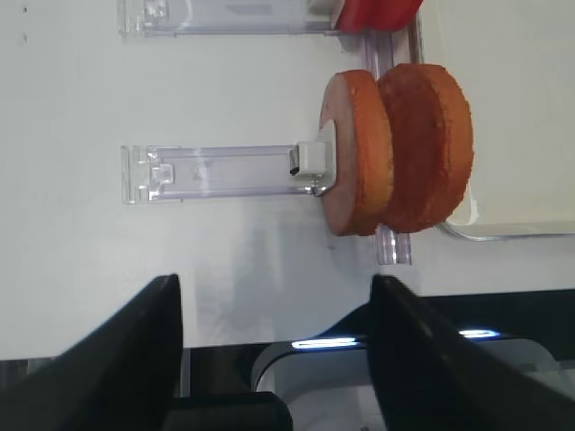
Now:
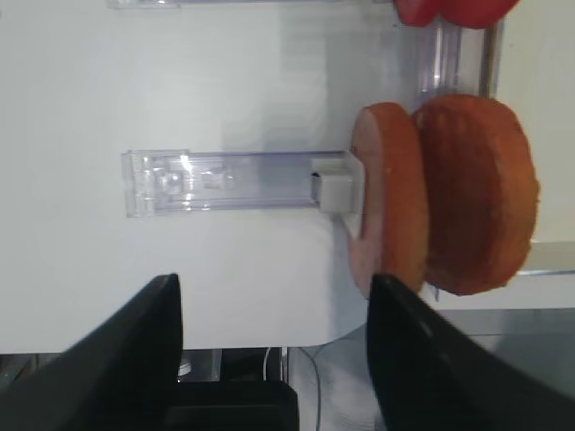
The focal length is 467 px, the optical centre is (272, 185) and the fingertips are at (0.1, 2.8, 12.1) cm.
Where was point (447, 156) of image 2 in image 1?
[401, 111]
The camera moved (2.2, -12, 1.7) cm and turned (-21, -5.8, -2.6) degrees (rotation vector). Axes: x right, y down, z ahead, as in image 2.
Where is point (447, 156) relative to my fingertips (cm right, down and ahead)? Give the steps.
Match in image 1: (401, 111)
Lens distortion: small
With the camera's turn undone = (401, 111) rotated by (21, 5.8, 2.6) degrees = (485, -83)
Disparity in y = -83 - 156 = -239 px
Pixels from centre = -83 - 185 = -268 px
Depth = (focal length * move down - pixels from centre * move ahead) / disparity = (467 * (-12) - (-268) * 1.7) / (-239) = (-5604 - (-455.6)) / (-239) = -5148.4 / (-239) = 21.5 cm
Right of the camera = (x - centre x) * depth / focal length = (447 - 272) * 21.5 / 467 = 8.1 cm
Down from the camera = (y - centre y) * depth / focal length = (156 - 185) * 21.5 / 467 = -1.3 cm
From the fingertips = (right, down, depth) - fingertips = (8.1, -1.3, 21.5) - (0.1, 2.8, 12.1) = (8.0, -4.1, 9.4) cm
Between the fingers? no
